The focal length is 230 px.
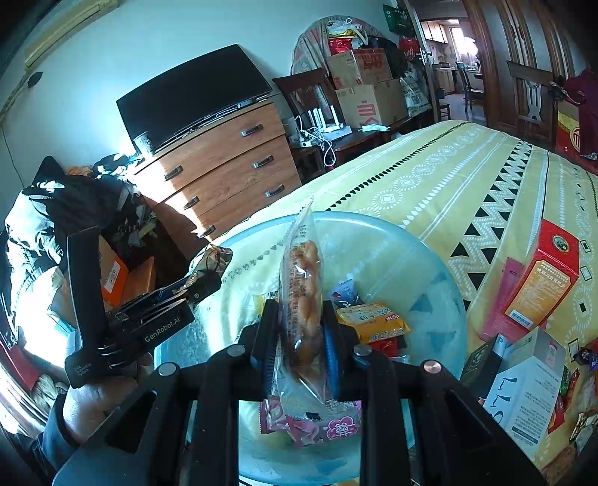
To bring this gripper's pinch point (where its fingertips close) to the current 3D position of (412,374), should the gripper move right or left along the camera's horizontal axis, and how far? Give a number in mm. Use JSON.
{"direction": "right", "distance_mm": 39}

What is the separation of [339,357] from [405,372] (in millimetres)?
25

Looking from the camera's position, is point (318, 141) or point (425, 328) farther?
point (318, 141)

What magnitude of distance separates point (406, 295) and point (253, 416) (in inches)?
11.26

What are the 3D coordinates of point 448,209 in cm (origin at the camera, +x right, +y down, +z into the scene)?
(34.0, -9.0, 43.7)

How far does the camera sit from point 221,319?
1.217 feet

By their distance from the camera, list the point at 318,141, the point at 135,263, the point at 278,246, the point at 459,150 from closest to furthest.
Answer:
the point at 278,246 < the point at 459,150 < the point at 135,263 < the point at 318,141

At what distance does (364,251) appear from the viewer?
0.425 m

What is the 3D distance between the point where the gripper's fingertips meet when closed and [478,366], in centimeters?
22.2

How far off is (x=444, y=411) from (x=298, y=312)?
2.97 inches

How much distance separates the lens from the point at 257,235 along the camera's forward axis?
1.187ft

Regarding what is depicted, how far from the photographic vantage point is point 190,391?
61 mm

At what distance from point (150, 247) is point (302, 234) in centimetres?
111.3

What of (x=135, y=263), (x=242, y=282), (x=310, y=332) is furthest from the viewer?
(x=135, y=263)

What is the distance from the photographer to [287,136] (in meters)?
1.300

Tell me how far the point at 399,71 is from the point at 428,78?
0.281 meters

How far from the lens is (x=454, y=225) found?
0.401 m

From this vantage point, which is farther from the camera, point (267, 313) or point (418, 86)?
point (418, 86)

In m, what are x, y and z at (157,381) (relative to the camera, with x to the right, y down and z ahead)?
(-0.047, 0.044, 0.056)

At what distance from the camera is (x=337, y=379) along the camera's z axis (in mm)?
69

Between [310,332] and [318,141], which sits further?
[318,141]

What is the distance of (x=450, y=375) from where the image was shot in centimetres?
5.8

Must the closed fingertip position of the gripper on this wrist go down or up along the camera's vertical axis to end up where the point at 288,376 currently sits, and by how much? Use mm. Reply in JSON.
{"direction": "down", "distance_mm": 28}

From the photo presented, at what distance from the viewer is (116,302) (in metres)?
0.671

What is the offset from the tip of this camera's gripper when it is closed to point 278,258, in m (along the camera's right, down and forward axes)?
(-0.042, -0.019, 0.333)

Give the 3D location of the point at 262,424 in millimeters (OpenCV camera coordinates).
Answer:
(-41, 199, 202)

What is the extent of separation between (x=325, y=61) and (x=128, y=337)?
1899mm
